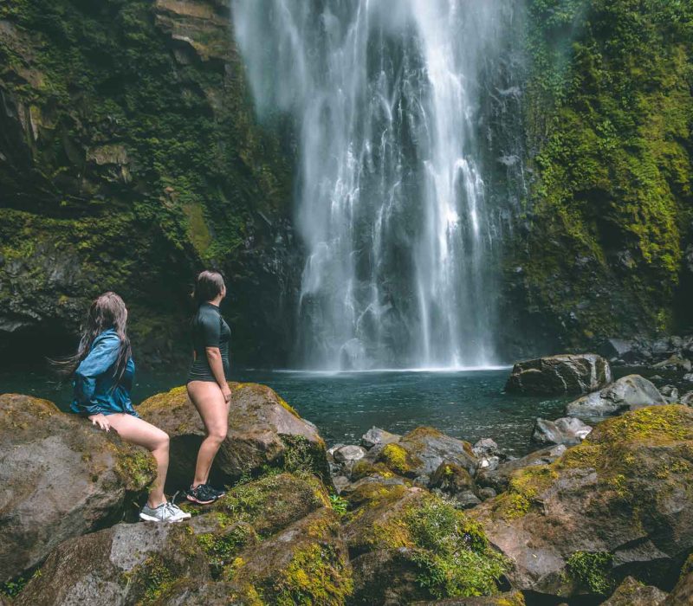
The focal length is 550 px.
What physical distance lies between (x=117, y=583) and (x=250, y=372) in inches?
827

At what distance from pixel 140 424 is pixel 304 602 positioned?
1.73 metres

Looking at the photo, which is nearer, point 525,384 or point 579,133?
point 525,384

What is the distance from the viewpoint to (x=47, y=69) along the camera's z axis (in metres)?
21.9

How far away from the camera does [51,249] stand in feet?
73.3

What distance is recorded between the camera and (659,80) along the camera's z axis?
23.9 metres

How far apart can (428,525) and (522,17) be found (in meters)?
27.6

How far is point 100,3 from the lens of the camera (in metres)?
23.5

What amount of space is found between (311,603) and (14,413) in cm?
230

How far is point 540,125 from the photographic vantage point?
2425 cm

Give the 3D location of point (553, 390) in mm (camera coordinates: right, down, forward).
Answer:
(5402, 2276, 14383)

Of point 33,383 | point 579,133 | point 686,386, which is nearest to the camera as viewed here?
point 686,386

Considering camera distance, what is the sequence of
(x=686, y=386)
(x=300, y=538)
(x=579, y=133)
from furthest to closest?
(x=579, y=133), (x=686, y=386), (x=300, y=538)

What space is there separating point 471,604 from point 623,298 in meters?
21.5

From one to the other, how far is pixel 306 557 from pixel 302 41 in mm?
28132

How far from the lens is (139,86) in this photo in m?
24.1

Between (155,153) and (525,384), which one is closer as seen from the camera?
(525,384)

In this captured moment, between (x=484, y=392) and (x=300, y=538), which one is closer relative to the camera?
(x=300, y=538)

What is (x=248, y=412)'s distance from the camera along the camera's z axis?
4.97m

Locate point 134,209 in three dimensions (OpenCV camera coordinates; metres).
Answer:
(-9.11, -4.04, 23.67)

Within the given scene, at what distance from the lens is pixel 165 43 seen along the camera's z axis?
78.7 ft

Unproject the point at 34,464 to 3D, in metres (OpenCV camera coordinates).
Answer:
(-1.93, 1.00, 3.39)

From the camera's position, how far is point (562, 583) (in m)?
3.89
